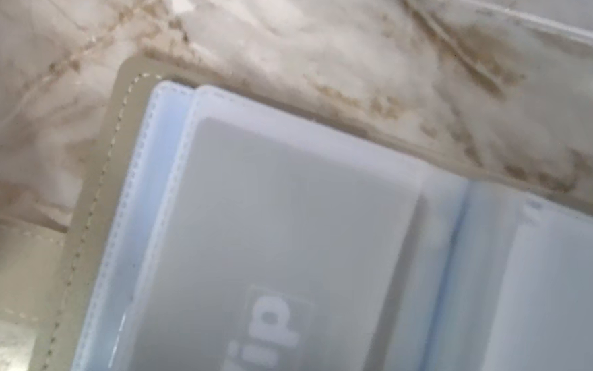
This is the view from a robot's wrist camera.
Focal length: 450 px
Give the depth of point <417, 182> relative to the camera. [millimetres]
I'd estimate 110 mm.
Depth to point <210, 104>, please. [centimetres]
10.1 cm, roughly.
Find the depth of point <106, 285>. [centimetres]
9.7 cm or so.
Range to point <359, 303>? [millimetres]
104 mm, roughly.
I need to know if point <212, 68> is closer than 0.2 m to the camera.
yep
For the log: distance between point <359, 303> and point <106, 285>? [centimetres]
Approximately 5.6 cm.
